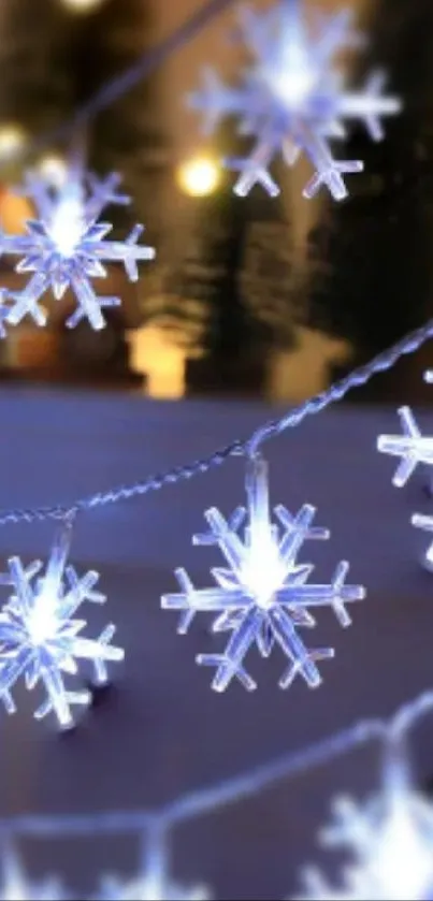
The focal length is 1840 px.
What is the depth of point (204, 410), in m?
0.46
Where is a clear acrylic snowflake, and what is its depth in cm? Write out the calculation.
Location: (262, 589)
Edge pixels: (256, 460), (282, 687)
Apparent size = sqrt((282 - 256)^2 + (687 - 460)^2) = 228 px
Actual size ≈ 5.3 cm
Distance = focal length * actual size / apparent size = 1840 * 5.3 / 228 = 42.8 cm
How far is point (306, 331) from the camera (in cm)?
45.5
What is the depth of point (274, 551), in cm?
42.5
